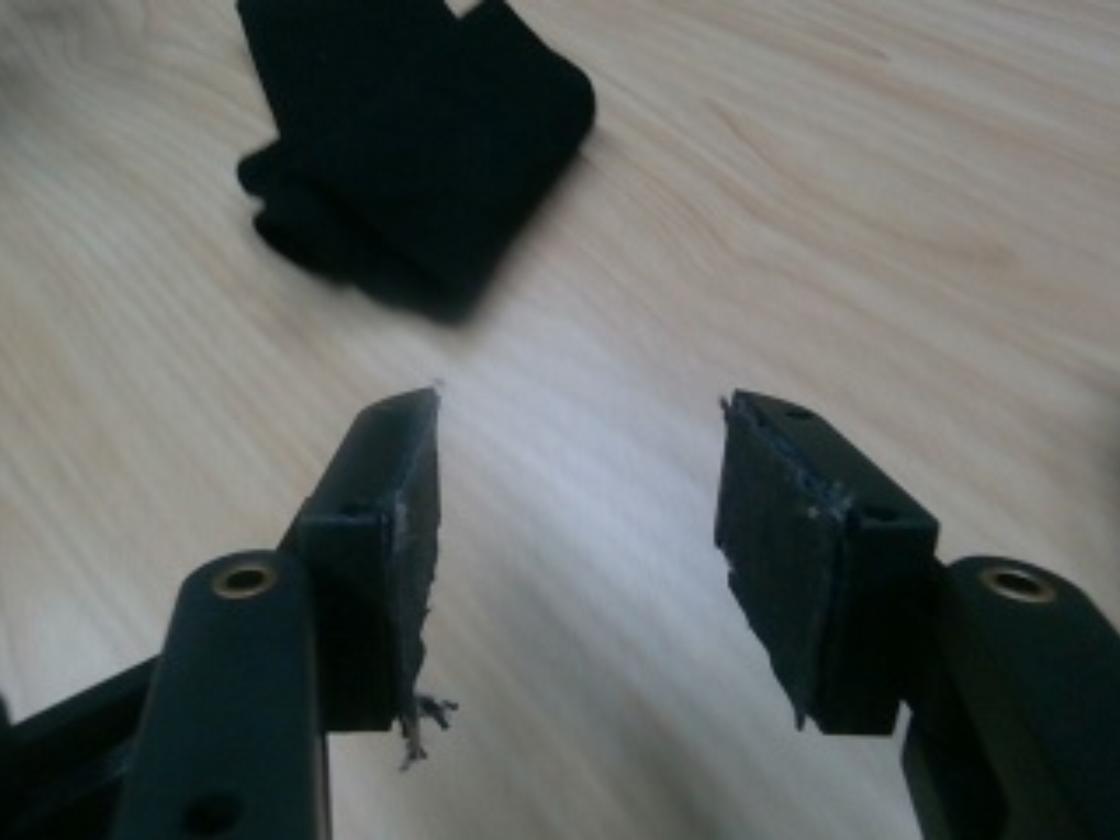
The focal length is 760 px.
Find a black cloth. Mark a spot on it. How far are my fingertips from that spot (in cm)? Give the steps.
Where the fingertips would meet: pixel (565, 478), depth ~ 11.2 cm
Black cloth: pixel (432, 110), depth ~ 20.6 cm
Ahead = object depth - fingertip depth = 20.6 - 11.2 = 9.4 cm
Right of the fingertips ~ -2.9 cm
Down from the fingertips ~ -9.3 cm
Straight-line distance = sqrt(ahead**2 + right**2 + down**2) = sqrt(9.4**2 + (-2.9)**2 + (-9.3)**2) = 13.5 cm
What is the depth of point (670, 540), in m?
0.153
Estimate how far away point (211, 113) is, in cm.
26.0
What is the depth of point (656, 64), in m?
0.252
